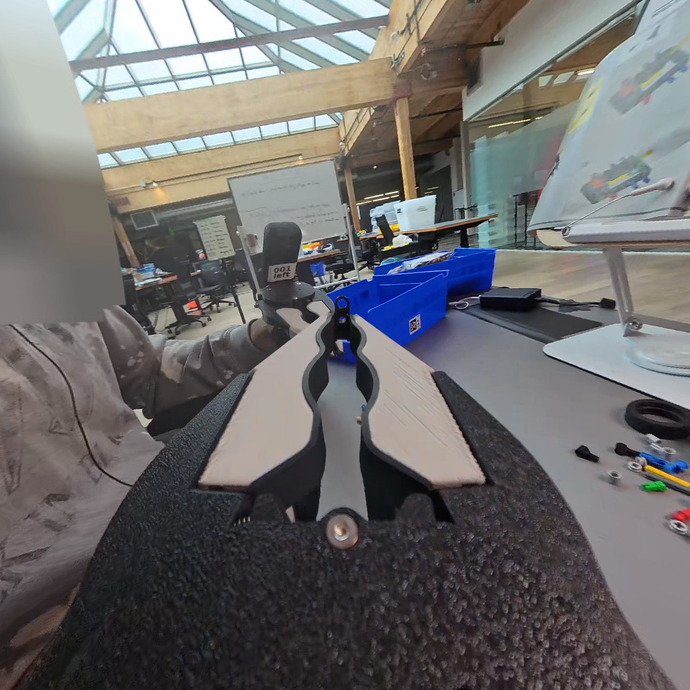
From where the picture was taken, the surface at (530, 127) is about 4.400 meters away.
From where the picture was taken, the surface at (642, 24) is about 0.331 meters away.
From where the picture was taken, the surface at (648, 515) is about 0.197 meters away.
